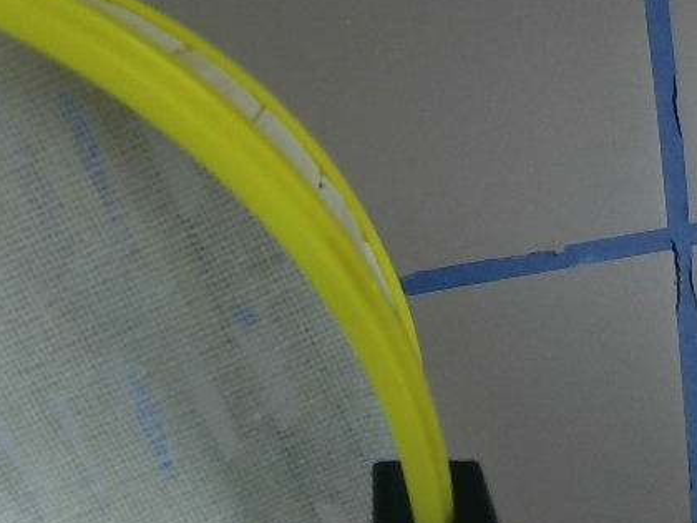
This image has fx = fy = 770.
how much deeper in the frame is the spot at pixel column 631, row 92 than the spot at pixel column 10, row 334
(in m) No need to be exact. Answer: Something like 0.12 m.
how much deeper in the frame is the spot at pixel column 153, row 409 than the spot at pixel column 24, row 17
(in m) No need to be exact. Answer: Something like 0.09 m.
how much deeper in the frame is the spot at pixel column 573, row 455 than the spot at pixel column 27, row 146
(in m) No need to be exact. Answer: Something like 0.18 m.
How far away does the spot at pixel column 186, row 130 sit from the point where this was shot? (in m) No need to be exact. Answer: The spot at pixel column 186, row 130 sits about 0.11 m away.
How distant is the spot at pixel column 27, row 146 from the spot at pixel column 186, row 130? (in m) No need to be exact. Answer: It's about 0.08 m.
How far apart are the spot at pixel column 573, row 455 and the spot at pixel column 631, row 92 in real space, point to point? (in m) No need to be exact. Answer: About 0.16 m.
